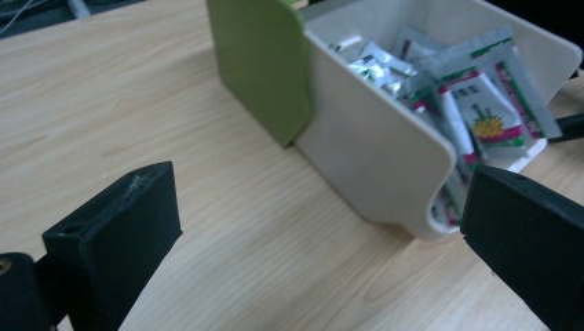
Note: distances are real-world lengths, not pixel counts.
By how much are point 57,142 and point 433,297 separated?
33.3 centimetres

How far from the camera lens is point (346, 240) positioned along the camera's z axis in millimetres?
223

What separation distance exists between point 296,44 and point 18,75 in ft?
1.08

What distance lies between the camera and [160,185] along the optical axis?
0.251 ft

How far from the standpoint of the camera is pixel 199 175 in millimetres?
252

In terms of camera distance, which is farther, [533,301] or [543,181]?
[543,181]

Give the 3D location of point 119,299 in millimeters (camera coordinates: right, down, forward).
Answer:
(-36, 28, 63)

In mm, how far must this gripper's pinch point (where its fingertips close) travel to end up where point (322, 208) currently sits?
128

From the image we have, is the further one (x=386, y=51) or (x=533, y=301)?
(x=386, y=51)

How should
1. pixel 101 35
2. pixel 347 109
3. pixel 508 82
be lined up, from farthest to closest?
1. pixel 101 35
2. pixel 508 82
3. pixel 347 109

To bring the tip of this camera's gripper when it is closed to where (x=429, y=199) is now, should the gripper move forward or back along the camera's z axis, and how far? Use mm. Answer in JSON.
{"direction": "forward", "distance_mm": 44}

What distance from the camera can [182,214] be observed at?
23.0 cm

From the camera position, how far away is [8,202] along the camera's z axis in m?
0.23

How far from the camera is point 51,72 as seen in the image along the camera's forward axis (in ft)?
1.06

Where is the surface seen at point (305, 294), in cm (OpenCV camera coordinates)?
(0.9, 8.6, 20.0)

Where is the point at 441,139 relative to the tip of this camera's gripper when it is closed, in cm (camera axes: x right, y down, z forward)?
(5.7, -1.9, 1.9)

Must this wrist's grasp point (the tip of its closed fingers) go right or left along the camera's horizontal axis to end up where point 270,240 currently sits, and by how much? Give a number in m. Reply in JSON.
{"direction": "left", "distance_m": 0.025}

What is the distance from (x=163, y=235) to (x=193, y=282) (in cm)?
14.1

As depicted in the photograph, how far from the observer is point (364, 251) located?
8.60 inches

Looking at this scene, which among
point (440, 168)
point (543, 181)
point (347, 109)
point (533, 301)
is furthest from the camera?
point (543, 181)

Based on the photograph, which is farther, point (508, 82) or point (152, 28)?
point (152, 28)

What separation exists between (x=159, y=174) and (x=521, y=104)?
23.3 centimetres

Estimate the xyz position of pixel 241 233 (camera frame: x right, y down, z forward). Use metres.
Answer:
(-0.038, 0.051, 0.223)

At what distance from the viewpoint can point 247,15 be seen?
8.26 inches

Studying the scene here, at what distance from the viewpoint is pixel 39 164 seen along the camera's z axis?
25.2 cm

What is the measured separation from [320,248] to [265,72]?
0.451 ft

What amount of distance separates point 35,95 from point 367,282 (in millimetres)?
360
